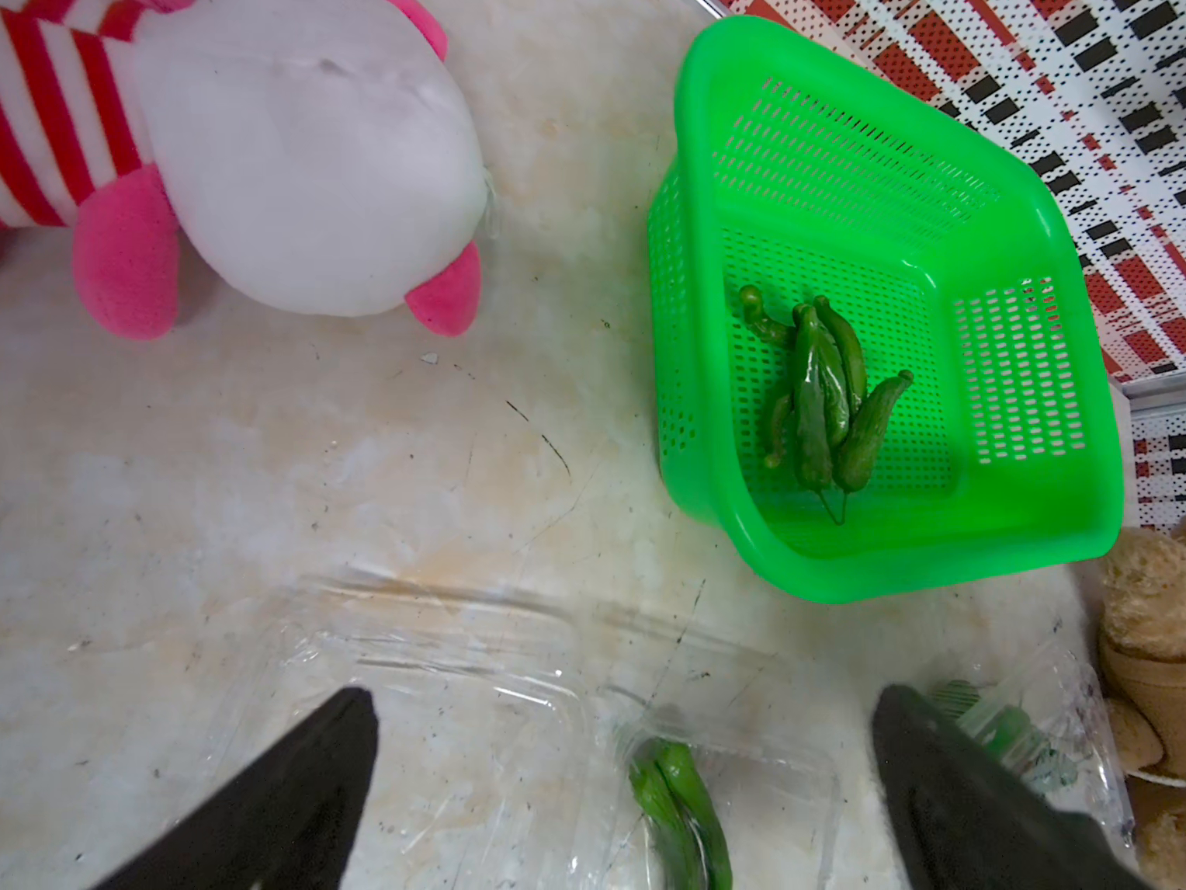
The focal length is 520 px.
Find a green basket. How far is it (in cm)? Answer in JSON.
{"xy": [916, 578], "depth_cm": 24.3}
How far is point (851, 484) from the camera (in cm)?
33.6
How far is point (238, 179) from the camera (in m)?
0.163
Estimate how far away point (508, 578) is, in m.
0.250
